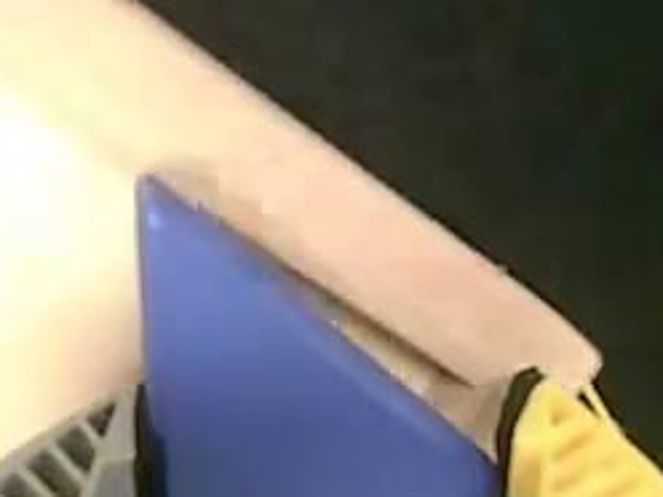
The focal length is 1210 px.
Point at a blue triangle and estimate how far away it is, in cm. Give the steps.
Position in the image: (324, 490)
Opposite edges: (168, 488), (493, 468)
Size in the image = √((493 − 168)² + (488 − 468)²) = 326 px
Real size ≈ 3.1 cm
Distance from the camera = focal length × real size ÷ size in the image = 1210 × 3.1 ÷ 326 = 11.5 cm
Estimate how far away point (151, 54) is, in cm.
11.0
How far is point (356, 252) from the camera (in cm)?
12.2
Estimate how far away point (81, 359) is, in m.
0.124
